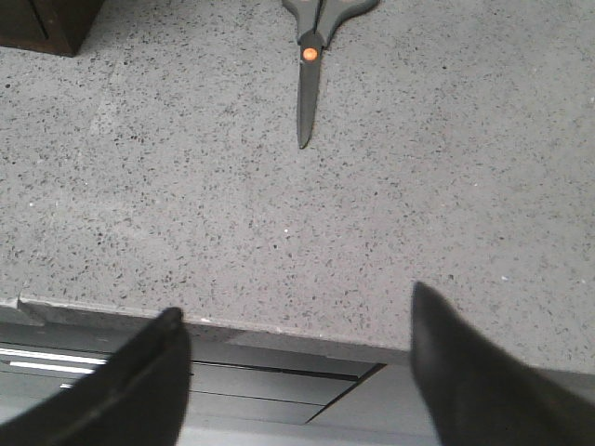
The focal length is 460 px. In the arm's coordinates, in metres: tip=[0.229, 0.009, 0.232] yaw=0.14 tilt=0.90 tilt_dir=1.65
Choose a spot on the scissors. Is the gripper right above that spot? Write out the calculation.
Scissors: at (319, 18)
Where the gripper would land: (287, 410)
Offset right in the picture ≈ 0.023 m
Offset up in the picture ≈ 0.278 m
Picture right, in the arm's axes = (cos(yaw), sin(yaw)) = (cos(0.14), sin(0.14)) = (0.990, 0.140)
Picture up, in the arm's axes = (-sin(yaw), cos(yaw)) = (-0.140, 0.990)
Move = offset right × picture right + offset up × picture up = 0.023 × (0.990, 0.140) + 0.278 × (-0.140, 0.990) = (-0.016, 0.278) m
Target = tip + move = (0.229, 0.009) + (-0.016, 0.278) = (0.213, 0.287) m
Distance to move = √((-0.016)² + 0.278²) = 0.278 m
Lined up (within 0.02 m)? 0.278 ≥ 0.02, so no
